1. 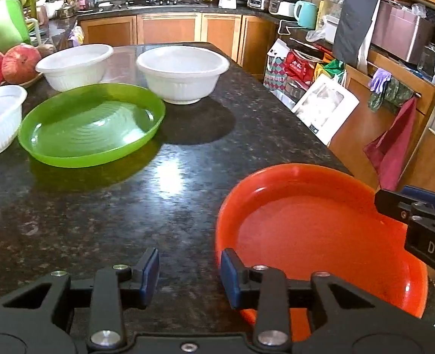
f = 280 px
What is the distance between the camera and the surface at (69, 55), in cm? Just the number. 42.2
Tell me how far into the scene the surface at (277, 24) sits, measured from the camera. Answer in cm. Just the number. 225.6
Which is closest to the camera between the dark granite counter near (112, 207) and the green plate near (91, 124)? dark granite counter
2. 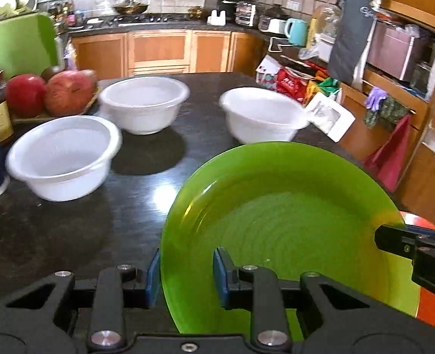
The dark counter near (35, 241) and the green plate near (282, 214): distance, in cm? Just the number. 23.2
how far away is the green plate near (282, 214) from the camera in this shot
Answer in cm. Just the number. 19.8
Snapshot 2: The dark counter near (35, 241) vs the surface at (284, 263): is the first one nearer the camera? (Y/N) N
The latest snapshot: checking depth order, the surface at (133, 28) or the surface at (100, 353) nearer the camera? surface at (100, 353)
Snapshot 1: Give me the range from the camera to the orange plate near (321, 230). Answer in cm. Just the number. 23.7
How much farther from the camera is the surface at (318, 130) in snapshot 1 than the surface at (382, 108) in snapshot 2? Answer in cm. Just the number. 21.2
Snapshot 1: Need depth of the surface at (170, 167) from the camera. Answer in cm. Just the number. 28.9
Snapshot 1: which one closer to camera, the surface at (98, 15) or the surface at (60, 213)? surface at (60, 213)
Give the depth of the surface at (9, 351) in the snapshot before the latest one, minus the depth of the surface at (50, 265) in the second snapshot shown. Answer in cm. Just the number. -17.7
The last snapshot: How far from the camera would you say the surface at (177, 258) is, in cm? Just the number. 16.0
